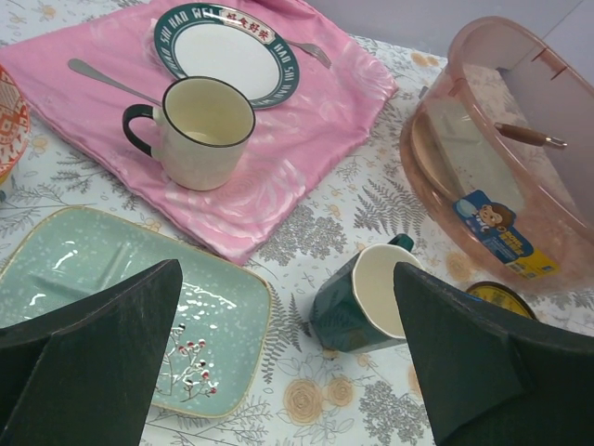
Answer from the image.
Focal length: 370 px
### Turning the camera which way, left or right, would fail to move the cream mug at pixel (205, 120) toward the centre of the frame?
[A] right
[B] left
[A]

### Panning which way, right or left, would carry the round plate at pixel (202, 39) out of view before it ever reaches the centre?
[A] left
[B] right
[B]

